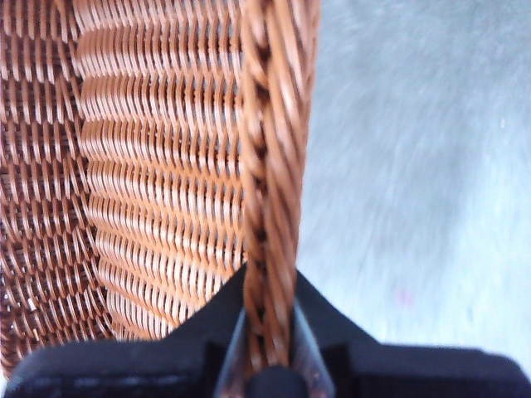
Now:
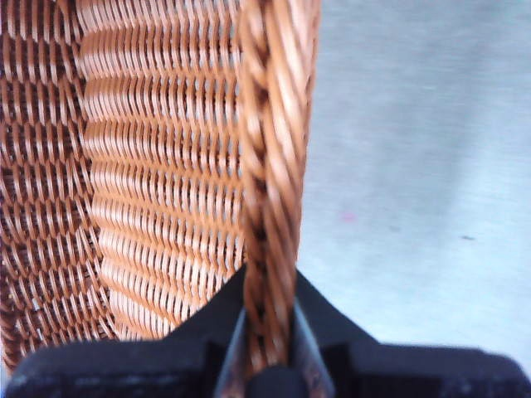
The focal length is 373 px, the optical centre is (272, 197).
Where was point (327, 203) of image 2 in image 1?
[374, 280]
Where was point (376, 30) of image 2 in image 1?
[425, 44]
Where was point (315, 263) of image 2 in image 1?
hidden
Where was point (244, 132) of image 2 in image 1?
moved
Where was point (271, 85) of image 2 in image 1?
moved
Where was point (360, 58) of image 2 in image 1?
[405, 86]
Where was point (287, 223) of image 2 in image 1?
moved
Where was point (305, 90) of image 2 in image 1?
moved
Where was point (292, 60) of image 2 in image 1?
moved
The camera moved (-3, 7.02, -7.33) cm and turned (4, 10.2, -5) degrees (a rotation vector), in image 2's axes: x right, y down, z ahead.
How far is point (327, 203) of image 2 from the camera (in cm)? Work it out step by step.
Same point in image 1: (374, 280)
Lens distortion: small
Corrected for the turn = (374, 280) rotated by (-4, -10.2, 5) degrees = (298, 311)
Shift in y = 311 - 203 = 108 px
Pixels from centre = 311 - 197 = 114 px
Depth = (focal length * move down - pixels from centre * move ahead) / shift = (373 * 7.02 - 114 * (-7.33)) / 108 = (2618.46 - (-835.62)) / 108 = 3454.08 / 108 = 32.0 cm
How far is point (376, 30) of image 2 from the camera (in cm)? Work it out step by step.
Same point in image 1: (425, 44)
Lens distortion: small
Corrected for the turn = (425, 44) rotated by (-4, -10.2, 5) degrees = (360, 91)
Shift in y = 91 - 30 = 61 px
Pixels from centre = 91 - 197 = -106 px
Depth = (focal length * move down - pixels from centre * move ahead) / shift = (373 * 7.02 - (-106) * (-7.33)) / 61 = (2618.46 - 776.98) / 61 = 1841.48 / 61 = 30.2 cm
